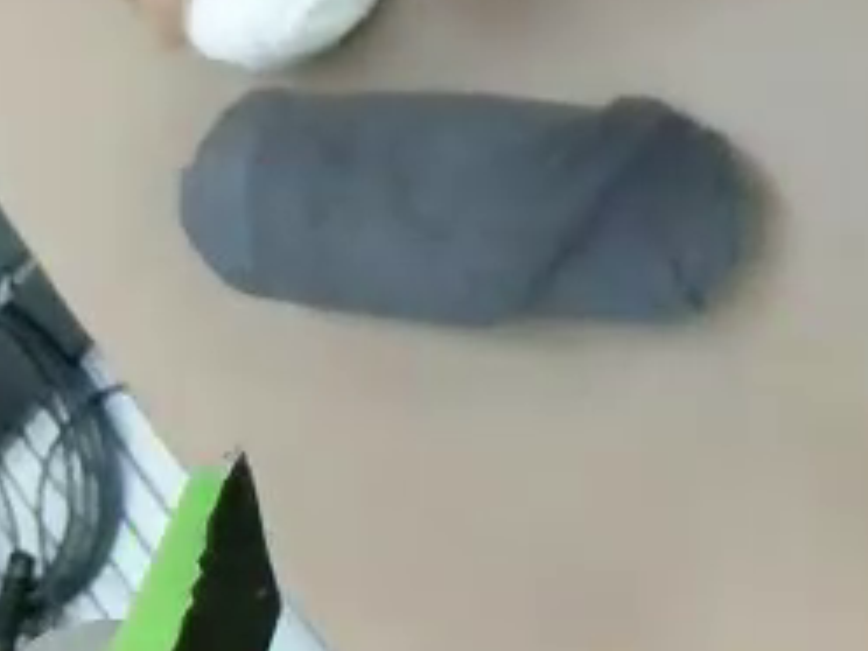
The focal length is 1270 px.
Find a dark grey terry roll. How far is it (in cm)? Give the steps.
Position in the image: (400, 204)
Endpoints: (183, 204), (753, 215)
Size in the image = sqrt((753 - 183)^2 + (215 - 204)^2) = 570 px
True size ≈ 20.9 cm
Distance = focal length * true size / size in the image = 1270 * 20.9 / 570 = 46.6 cm
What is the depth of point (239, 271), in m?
0.462
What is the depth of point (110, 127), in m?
0.566
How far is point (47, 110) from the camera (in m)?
0.580
